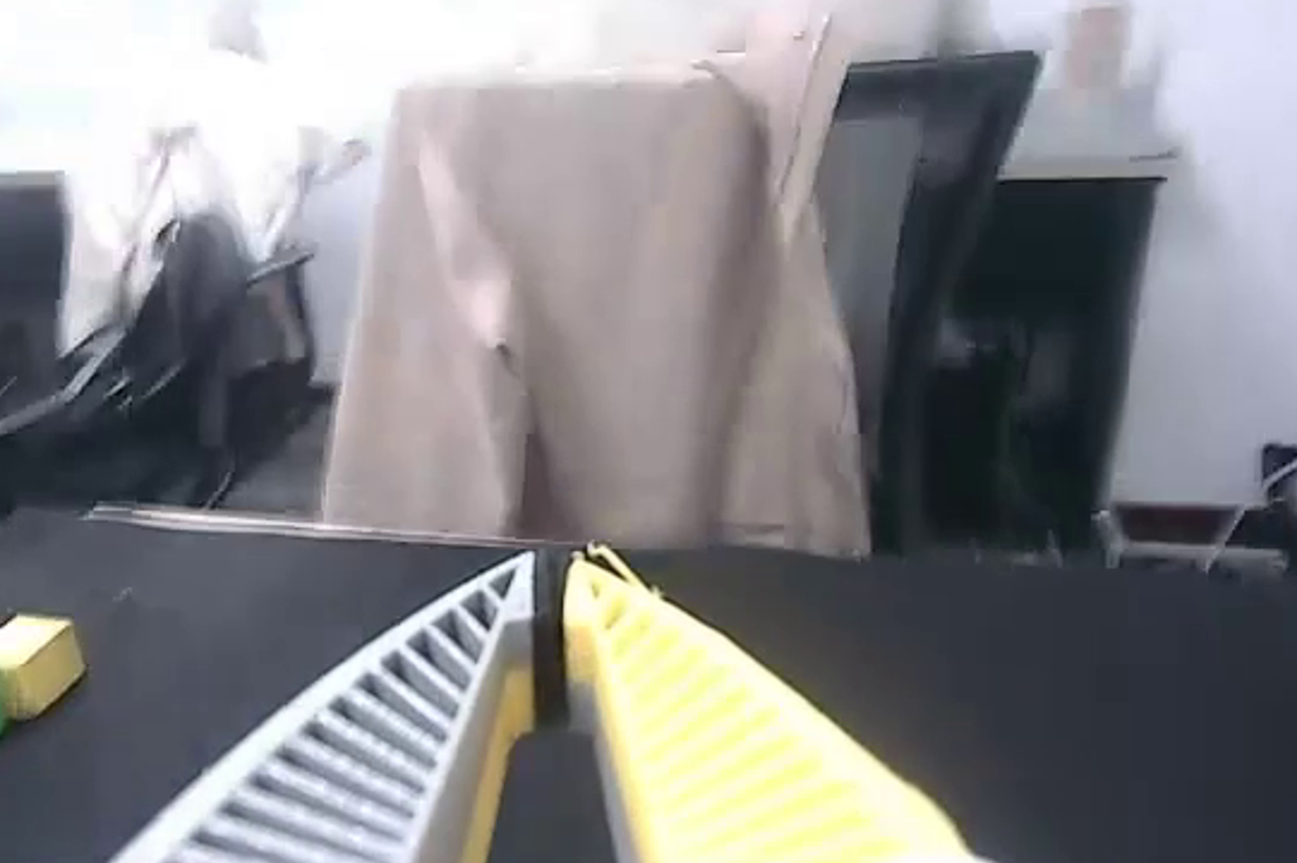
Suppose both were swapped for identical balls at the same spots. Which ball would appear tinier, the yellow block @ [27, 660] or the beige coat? The beige coat
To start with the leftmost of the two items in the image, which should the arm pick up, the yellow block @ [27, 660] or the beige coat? The yellow block
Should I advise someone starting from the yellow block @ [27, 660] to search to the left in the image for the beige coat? No
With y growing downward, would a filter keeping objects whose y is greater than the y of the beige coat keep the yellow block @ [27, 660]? Yes
